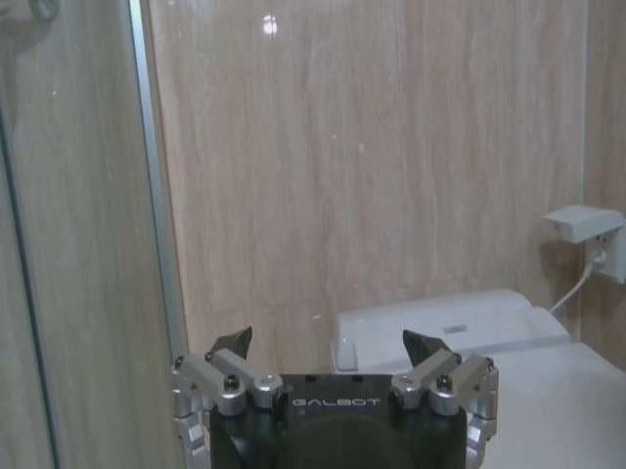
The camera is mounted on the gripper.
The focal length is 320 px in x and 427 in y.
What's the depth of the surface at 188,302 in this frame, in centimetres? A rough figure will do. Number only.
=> 80
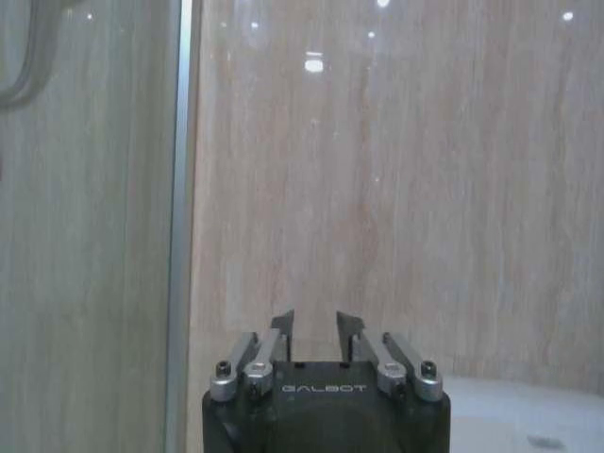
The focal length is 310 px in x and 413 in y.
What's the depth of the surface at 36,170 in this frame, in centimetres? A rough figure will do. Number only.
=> 66
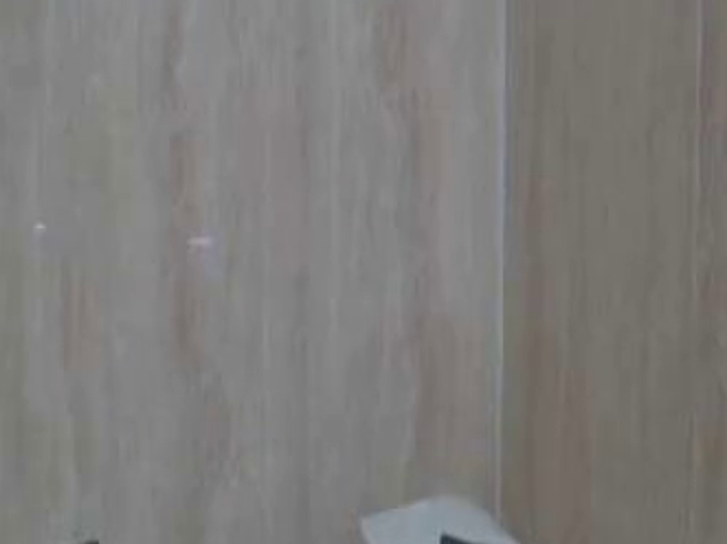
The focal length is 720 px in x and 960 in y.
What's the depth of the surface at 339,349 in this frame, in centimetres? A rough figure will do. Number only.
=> 64
